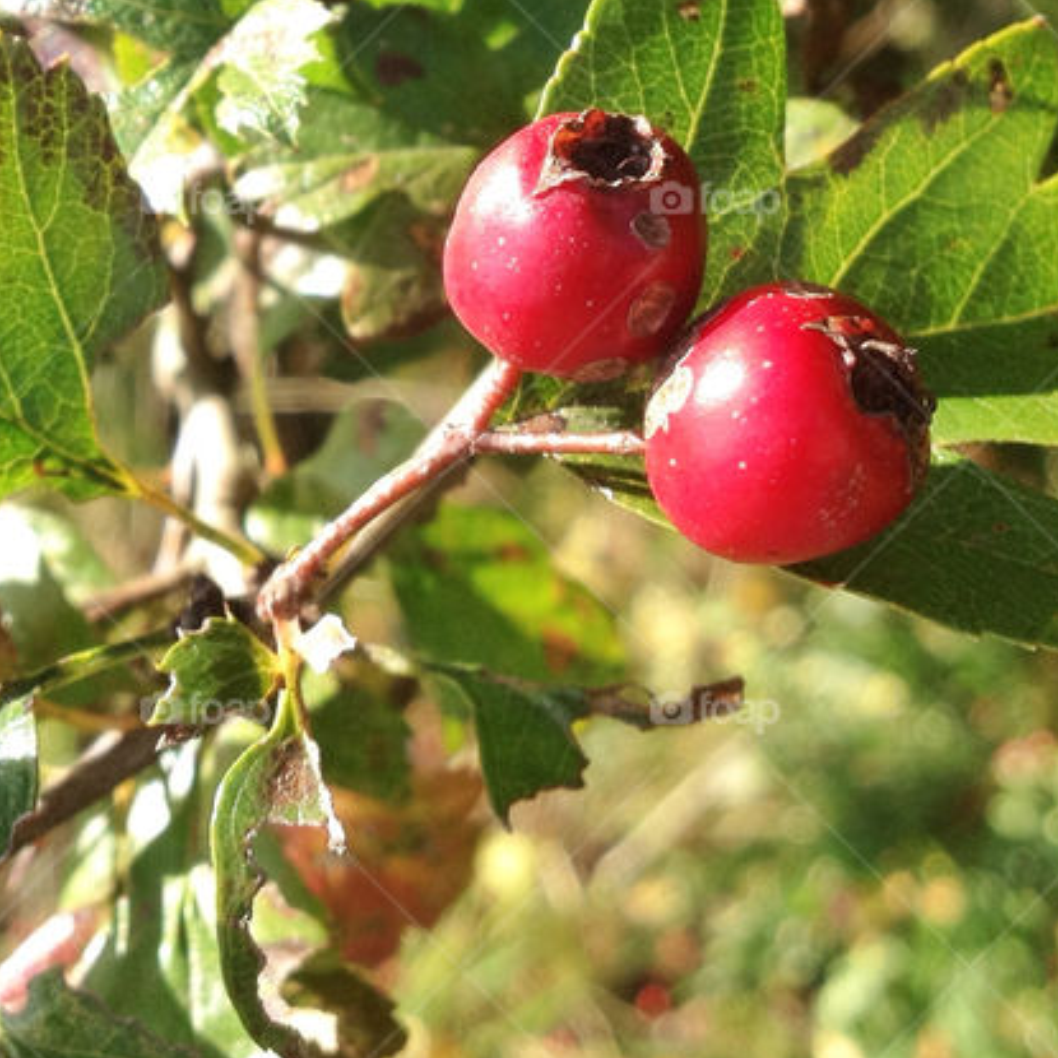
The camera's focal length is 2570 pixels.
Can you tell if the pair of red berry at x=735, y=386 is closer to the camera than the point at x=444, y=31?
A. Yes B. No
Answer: A
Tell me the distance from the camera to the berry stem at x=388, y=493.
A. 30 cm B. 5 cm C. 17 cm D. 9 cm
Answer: D
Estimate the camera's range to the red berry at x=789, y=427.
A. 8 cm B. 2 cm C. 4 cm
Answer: A
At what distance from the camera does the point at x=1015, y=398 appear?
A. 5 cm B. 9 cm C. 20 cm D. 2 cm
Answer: B
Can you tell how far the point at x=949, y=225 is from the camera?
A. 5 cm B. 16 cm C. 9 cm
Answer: C
